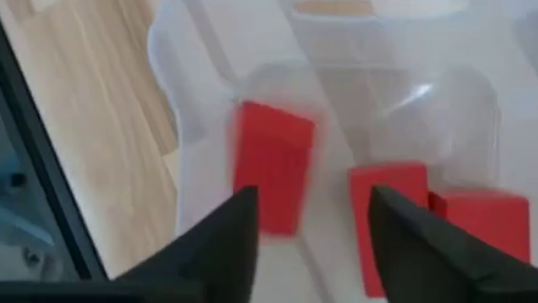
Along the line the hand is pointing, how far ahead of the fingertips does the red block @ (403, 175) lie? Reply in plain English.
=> Roughly 0.040 m.
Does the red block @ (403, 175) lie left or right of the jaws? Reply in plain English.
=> Right!
